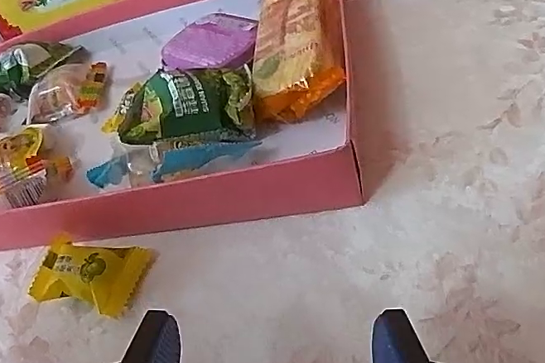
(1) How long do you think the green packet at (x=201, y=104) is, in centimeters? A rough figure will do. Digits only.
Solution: 5
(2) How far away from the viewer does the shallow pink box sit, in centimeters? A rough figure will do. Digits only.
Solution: 18
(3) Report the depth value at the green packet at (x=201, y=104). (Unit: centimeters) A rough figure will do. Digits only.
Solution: 20
